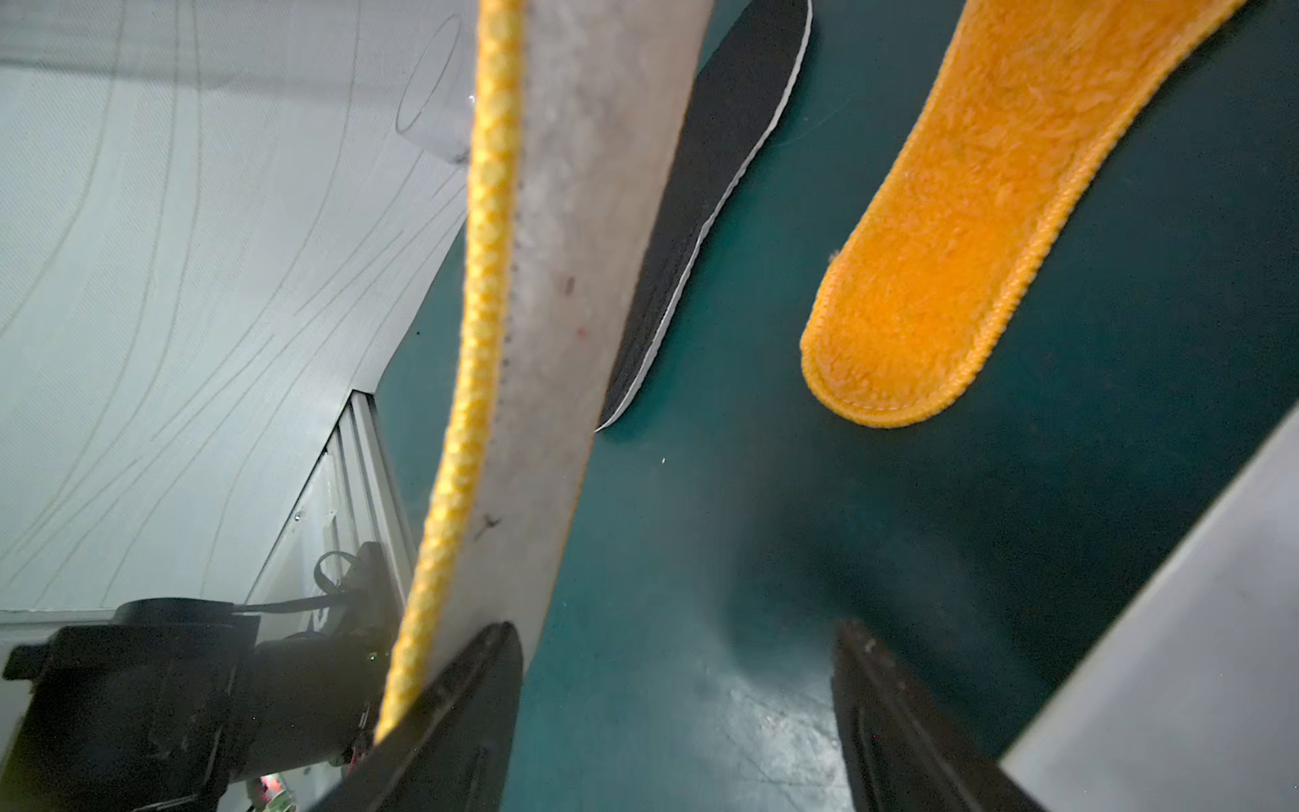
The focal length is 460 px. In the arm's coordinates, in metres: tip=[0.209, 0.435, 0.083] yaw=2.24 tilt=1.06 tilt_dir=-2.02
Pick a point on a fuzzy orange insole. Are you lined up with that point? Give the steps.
Fuzzy orange insole: pixel (1053, 72)
Going straight down, the gripper lands at: (811, 652)
Error right in the picture ~ 0.104 m
Error up in the picture ~ 0.151 m
Picture right, in the arm's axes = (cos(yaw), sin(yaw)) = (cos(2.24), sin(2.24)) = (-0.620, 0.784)
Picture up, in the arm's axes = (-sin(yaw), cos(yaw)) = (-0.784, -0.620)
Move = error right * picture right + error up * picture up = 0.104 * (-0.620, 0.784) + 0.151 * (-0.784, -0.620) = (-0.183, -0.012) m
Goal = tip + move = (0.209, 0.435) + (-0.183, -0.012) = (0.026, 0.423) m
Distance to move = sqrt((-0.183)**2 + (-0.012)**2) = 0.183 m
Lined up (within 0.02 m)? 0.183 >= 0.02, so no
